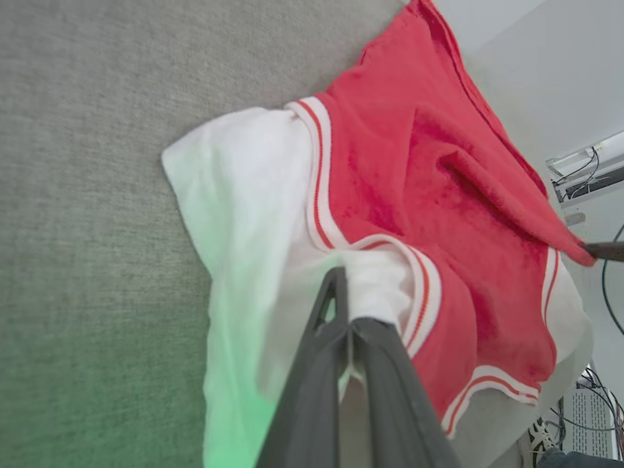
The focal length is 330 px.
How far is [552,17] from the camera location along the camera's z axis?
25.58 inches

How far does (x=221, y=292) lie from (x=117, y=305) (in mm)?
30

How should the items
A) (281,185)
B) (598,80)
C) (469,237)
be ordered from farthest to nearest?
1. (598,80)
2. (469,237)
3. (281,185)

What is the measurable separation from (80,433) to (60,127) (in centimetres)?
9.2

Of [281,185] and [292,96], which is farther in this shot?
[292,96]

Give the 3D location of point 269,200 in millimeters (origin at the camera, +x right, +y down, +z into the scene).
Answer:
(-16, -12, 125)

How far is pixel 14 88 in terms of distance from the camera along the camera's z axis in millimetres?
105

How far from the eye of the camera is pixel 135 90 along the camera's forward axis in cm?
12.4

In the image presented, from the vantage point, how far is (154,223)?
118mm

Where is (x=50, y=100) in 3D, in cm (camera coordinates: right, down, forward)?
(-8.2, -4.2, 10.9)

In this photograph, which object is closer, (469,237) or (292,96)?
(292,96)

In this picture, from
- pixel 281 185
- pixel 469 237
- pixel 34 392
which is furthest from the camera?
pixel 469 237

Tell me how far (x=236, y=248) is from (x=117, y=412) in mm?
59

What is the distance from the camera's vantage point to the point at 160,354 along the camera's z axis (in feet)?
0.37

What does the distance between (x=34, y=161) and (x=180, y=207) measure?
4.2 cm

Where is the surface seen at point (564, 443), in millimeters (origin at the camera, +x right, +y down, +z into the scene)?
(764, 641, 913)

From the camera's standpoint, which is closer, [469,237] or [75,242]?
[75,242]

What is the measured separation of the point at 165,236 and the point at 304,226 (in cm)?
5.0

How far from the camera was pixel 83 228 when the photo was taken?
0.11m

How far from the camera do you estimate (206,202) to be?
0.12 metres

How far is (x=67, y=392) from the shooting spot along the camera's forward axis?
0.325 feet

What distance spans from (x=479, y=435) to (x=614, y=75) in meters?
1.10

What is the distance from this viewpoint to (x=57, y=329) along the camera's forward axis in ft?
0.33
